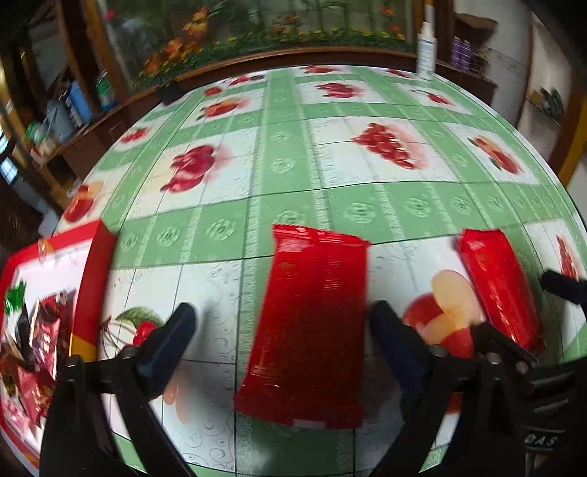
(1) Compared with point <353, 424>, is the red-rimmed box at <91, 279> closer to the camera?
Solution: Nope
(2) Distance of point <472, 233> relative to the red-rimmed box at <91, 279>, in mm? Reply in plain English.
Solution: The distance from the red-rimmed box at <91, 279> to point <472, 233> is 285 millimeters.
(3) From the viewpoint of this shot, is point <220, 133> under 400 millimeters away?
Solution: Yep
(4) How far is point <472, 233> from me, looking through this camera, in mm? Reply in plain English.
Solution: From the lens, point <472, 233> is about 112 millimeters away.
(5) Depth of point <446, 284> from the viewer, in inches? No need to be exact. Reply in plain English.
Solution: Point <446, 284> sits 4 inches from the camera.
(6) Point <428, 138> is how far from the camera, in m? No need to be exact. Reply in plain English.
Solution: Seen from the camera, point <428, 138> lies at a depth of 0.21 meters.
